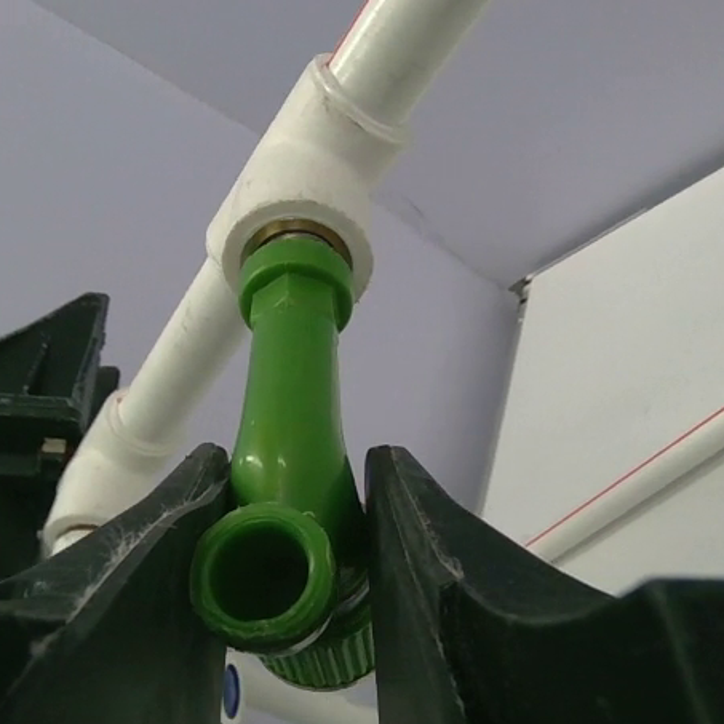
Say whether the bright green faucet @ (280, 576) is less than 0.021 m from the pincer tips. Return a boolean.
false
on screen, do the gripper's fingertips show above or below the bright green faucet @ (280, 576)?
above
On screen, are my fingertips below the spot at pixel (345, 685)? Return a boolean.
false
